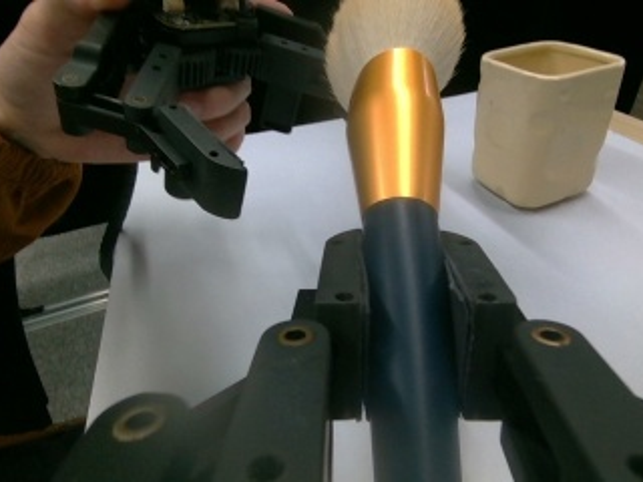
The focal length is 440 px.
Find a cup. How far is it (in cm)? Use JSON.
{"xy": [549, 81], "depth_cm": 28.8}
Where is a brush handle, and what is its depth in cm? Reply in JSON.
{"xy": [410, 400], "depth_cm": 7.2}
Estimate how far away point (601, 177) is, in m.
0.39
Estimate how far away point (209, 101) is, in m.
0.21
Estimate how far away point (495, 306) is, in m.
0.07
